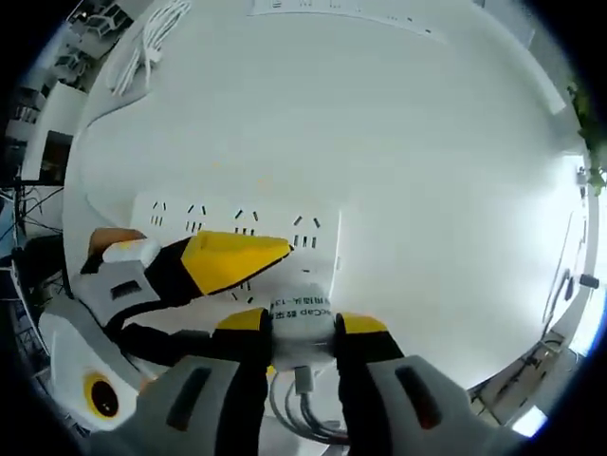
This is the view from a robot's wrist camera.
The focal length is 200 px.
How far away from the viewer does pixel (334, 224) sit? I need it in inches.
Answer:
6.0 in
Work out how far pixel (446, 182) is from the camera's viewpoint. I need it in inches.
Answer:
6.4 in
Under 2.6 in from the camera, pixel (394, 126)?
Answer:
no
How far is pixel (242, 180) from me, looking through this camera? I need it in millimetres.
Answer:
171 mm
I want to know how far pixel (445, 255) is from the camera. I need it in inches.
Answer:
6.6 in
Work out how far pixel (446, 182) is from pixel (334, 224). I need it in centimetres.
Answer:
13.0 cm
